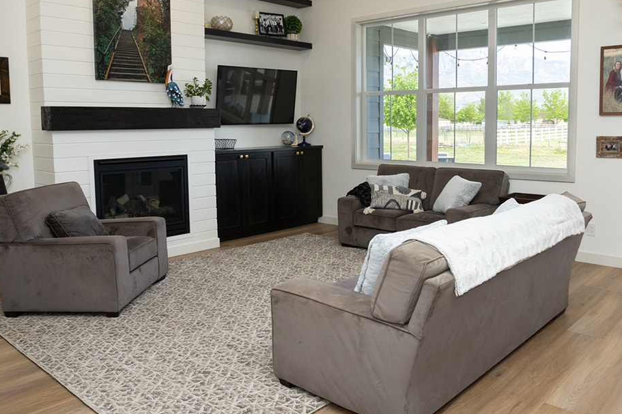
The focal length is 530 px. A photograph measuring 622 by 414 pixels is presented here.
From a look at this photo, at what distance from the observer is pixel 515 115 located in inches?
205

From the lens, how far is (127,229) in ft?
14.5

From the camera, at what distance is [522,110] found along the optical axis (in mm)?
5155

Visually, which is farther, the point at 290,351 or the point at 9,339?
the point at 9,339

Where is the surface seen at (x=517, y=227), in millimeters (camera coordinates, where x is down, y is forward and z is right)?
(97, 2557, 1017)

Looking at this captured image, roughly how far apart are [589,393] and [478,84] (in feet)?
12.1

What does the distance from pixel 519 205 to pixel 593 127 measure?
230 cm

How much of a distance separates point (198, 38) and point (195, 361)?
368 cm

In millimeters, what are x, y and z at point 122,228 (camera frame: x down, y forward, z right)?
(160, 4432, -1487)

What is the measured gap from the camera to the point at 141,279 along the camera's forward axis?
4164 millimetres

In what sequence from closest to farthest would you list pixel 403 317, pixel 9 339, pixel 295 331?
pixel 403 317 < pixel 295 331 < pixel 9 339

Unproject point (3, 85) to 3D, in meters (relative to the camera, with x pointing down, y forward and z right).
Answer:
(-1.06, 4.77, -2.63)

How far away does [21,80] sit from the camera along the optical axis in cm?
487

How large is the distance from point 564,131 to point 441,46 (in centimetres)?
169

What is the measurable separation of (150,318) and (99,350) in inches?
19.8

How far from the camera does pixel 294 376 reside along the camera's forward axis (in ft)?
8.81

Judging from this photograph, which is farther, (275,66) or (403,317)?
(275,66)

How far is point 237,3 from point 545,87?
370 centimetres

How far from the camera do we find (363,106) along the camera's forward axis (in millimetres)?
6519

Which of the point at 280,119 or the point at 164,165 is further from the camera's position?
the point at 280,119

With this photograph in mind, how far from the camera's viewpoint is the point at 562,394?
2.57 meters

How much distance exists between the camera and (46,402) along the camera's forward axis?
2744 mm

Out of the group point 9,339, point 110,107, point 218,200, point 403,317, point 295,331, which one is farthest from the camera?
point 218,200
